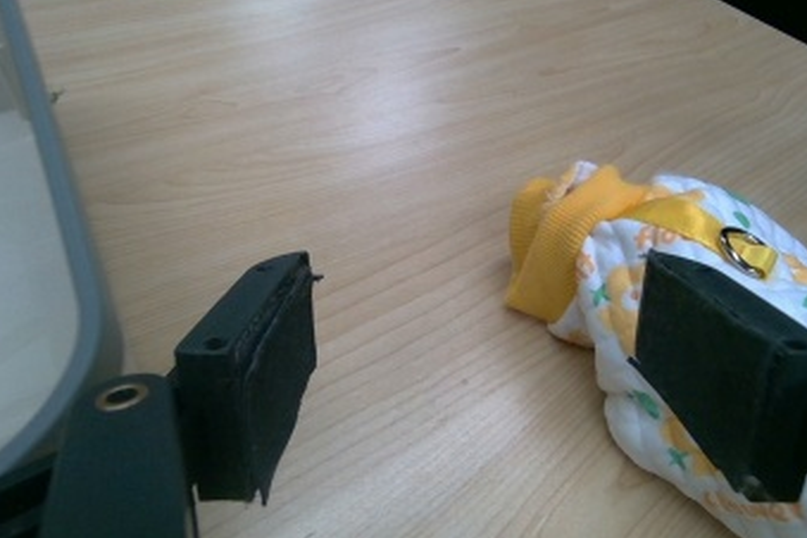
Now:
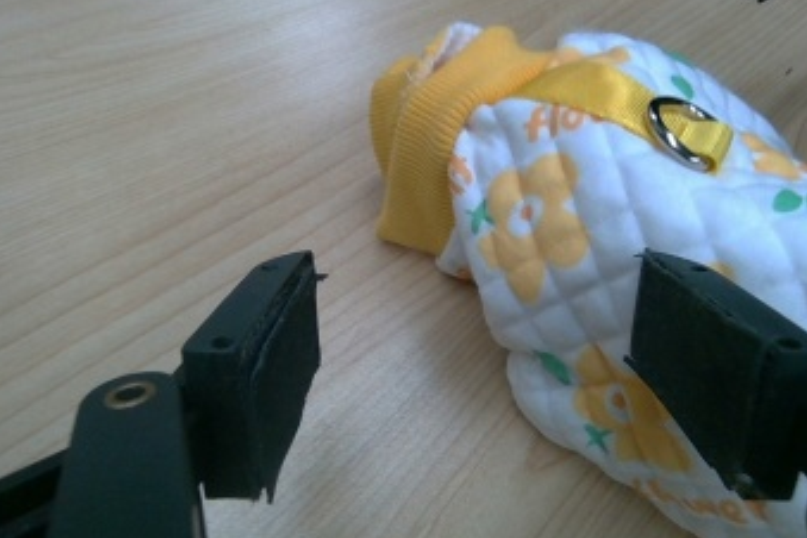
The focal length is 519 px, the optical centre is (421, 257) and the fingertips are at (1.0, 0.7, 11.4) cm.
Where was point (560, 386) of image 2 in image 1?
[650, 419]
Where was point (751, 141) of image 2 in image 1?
[791, 260]
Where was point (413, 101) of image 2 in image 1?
[552, 213]
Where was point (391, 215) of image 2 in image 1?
[521, 289]
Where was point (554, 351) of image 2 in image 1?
[649, 391]
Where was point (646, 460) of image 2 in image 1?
[714, 474]
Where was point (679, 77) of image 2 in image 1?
[739, 212]
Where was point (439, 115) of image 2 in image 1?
[572, 224]
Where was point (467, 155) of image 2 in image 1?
[591, 253]
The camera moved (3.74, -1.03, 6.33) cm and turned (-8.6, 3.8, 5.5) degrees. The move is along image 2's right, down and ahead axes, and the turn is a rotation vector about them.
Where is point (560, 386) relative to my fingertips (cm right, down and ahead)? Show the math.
In image 1: (650, 419)
Lens distortion: small
Without the rotation = (650, 419) rotated by (8.6, -3.8, -5.5) degrees = (614, 314)
Disparity in y = 314 - 386 = -72 px
Pixels from centre = 314 - 257 = 57 px
Depth = (focal length * move down - pixels from centre * move ahead) / disparity = (519 * (-1.03) - 57 * 6.33) / (-72) = (-534.57 - 360.81) / (-72) = -895.38 / (-72) = 12.4 cm
Right of the camera = (x - centre x) * depth / focal length = (560 - 421) * 12.4 / 519 = 3.3 cm
Down from the camera = (y - centre y) * depth / focal length = (386 - 257) * 12.4 / 519 = 3.1 cm
Offset = (right, down, depth) - fingertips = (3.3, 3.1, 12.4) - (1.0, 0.7, 11.4) = (2.3, 2.4, 1.0) cm
Between the fingers? no
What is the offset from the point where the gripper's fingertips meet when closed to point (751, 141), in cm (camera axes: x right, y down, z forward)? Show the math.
In image 1: (791, 260)
Lens distortion: small, but the shift is too small to rely on once the turn is undone
Estimated depth ≈ 12.0 cm
Right of the camera = (x - centre x) * depth / focal length = (751 - 421) * 12.0 / 519 = 7.6 cm
Down from the camera = (y - centre y) * depth / focal length = (141 - 257) * 12.0 / 519 = -2.7 cm
Offset = (right, down, depth) - fingertips = (7.6, -2.7, 12.0) - (1.0, 0.7, 11.4) = (6.6, -3.4, 0.6) cm
Between the fingers? no
